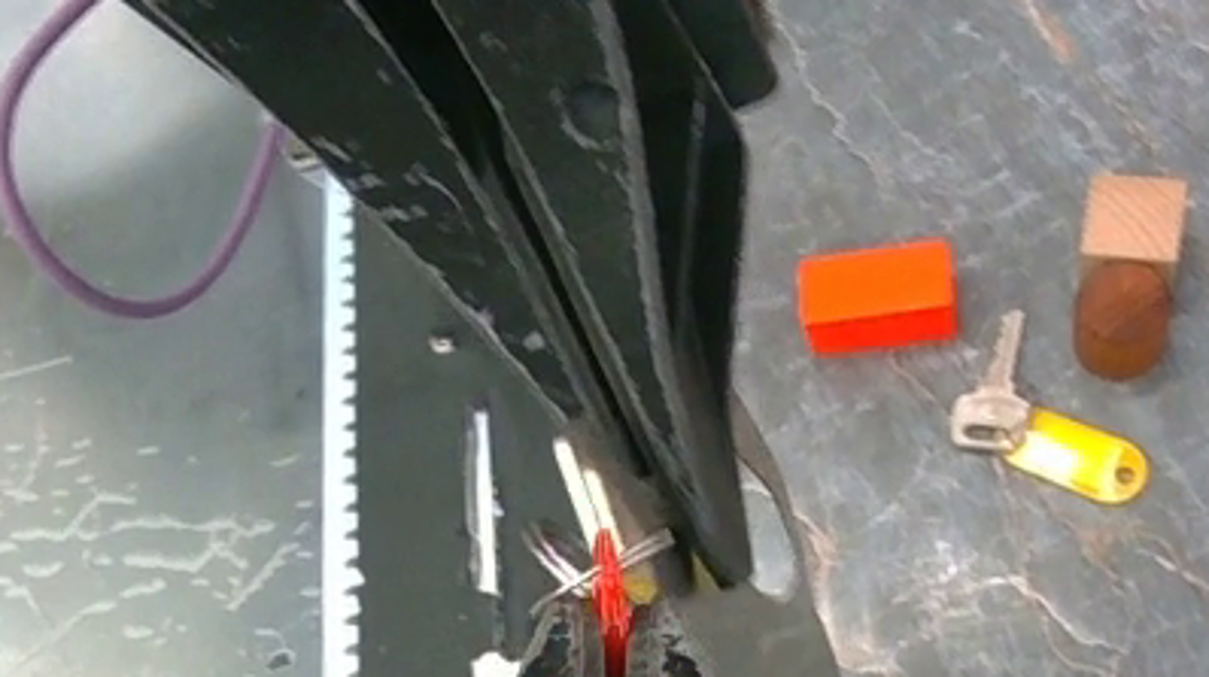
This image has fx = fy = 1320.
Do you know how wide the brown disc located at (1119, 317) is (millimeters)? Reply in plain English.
My estimate is 29 millimeters.
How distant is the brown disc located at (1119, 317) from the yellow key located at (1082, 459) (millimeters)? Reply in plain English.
It's about 47 millimeters.
